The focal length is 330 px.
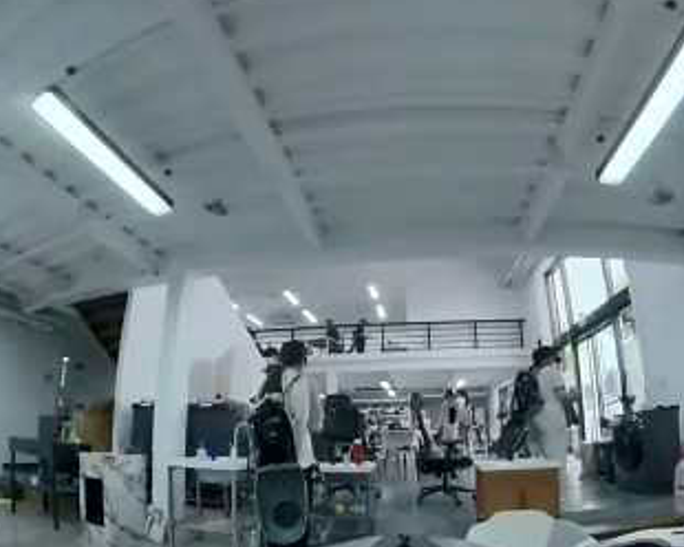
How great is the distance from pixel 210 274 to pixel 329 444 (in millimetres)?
2193

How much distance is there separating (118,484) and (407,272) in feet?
15.843

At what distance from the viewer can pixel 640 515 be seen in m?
1.542

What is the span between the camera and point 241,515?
7.911 feet

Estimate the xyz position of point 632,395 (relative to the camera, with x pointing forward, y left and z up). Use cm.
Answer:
(325.5, -393.6, -144.7)

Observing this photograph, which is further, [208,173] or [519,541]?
[208,173]

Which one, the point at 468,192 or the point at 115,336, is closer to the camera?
the point at 468,192

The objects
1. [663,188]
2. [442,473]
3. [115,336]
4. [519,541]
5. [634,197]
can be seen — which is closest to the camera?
[519,541]

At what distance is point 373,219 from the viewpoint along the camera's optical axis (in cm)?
325.9

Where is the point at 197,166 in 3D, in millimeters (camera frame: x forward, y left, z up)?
(2637, 1119, 858)

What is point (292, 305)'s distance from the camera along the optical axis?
5.733m

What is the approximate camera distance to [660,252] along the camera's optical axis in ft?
8.540

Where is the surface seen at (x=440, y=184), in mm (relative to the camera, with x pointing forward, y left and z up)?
(2727, -780, 759)

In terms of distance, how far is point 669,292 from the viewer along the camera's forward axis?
2.877m

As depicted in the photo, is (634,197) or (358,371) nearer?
(634,197)

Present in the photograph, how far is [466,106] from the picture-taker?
6.702 feet

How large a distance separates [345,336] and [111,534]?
14.201 ft

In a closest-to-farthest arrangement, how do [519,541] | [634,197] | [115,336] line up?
[519,541] → [634,197] → [115,336]

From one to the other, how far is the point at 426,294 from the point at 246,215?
321.4 centimetres

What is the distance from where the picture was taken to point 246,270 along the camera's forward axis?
3569 mm

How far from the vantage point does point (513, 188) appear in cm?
265.3

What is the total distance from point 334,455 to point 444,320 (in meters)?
3.059

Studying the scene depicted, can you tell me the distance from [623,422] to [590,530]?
59.52 inches
